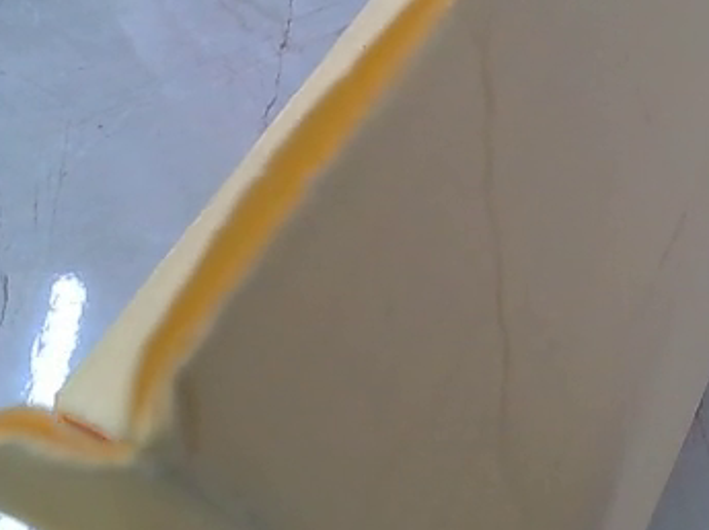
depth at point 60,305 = 197 millimeters.
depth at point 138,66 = 231 millimeters.
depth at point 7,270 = 202 millimeters.
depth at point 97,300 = 197 millimeters.
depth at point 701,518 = 167 millimeters.
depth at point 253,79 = 229 millimeters.
